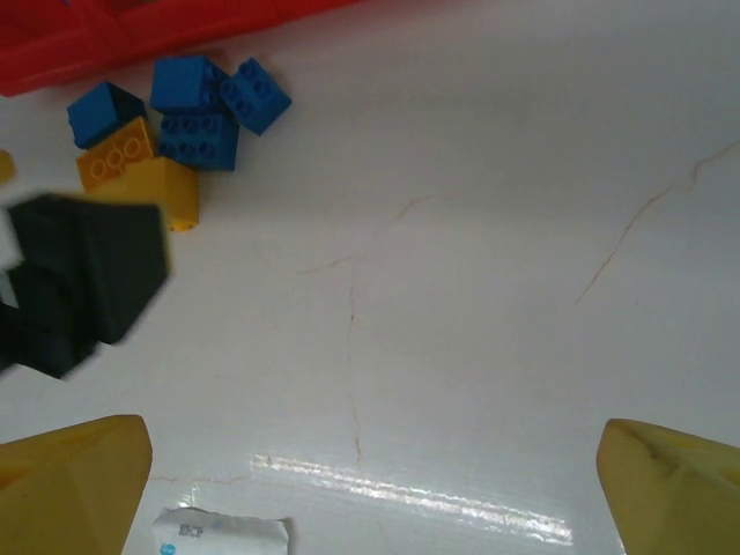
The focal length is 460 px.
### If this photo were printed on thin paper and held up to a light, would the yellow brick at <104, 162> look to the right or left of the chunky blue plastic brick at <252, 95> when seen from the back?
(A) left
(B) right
B

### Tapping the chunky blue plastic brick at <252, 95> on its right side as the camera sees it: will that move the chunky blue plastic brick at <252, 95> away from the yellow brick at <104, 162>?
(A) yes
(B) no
B

